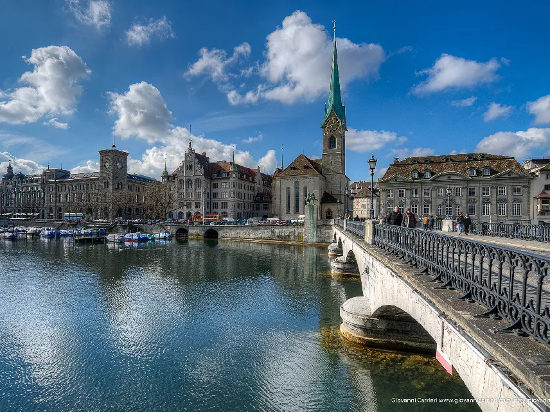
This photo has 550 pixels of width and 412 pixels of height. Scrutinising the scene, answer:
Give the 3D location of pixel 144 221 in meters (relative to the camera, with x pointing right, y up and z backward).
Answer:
(-29.09, -3.41, -73.00)

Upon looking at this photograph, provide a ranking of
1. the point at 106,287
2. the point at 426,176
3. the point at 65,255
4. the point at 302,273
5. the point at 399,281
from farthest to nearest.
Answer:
the point at 426,176, the point at 65,255, the point at 302,273, the point at 106,287, the point at 399,281

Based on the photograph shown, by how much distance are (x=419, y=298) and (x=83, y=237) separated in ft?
203

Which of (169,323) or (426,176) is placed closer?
(169,323)

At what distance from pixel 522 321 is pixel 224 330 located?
13.5 meters

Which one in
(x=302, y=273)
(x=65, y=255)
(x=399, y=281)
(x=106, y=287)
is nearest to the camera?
(x=399, y=281)

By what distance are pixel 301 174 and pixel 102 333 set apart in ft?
198

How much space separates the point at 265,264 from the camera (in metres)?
35.6

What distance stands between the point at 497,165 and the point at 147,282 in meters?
53.8

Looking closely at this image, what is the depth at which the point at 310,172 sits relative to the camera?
2854 inches

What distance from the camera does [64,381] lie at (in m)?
11.0

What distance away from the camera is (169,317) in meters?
17.8

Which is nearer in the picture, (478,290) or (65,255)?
(478,290)

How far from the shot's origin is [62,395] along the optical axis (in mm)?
10261

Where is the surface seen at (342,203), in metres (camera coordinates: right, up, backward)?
(14.01, 0.44, -73.60)

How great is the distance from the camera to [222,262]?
37.1 metres

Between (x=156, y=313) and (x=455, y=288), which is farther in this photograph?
(x=156, y=313)

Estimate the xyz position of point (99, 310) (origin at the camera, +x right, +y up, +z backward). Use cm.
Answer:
(-1014, -605, -1866)

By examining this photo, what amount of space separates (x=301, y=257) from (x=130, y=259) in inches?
791

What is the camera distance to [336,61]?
3087 inches

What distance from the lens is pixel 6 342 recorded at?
45.3 ft

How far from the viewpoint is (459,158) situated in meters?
59.5

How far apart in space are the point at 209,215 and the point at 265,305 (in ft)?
175
